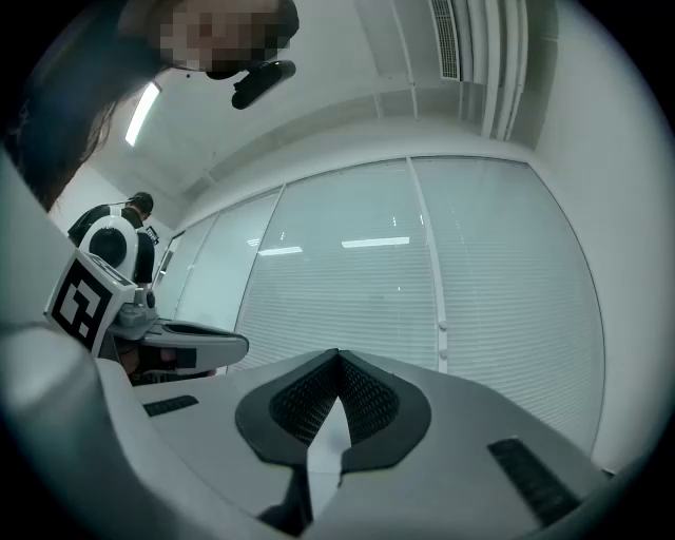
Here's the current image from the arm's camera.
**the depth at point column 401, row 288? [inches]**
Roughly 25.6 inches.

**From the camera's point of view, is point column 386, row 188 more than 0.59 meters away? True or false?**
True.

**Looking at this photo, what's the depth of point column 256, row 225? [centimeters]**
Roughly 117.0 centimeters.

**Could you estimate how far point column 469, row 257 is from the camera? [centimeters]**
Roughly 59.7 centimeters.

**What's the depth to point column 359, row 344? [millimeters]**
Roughly 604 millimeters.

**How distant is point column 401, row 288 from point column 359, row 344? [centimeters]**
Roughly 29.1 centimeters.

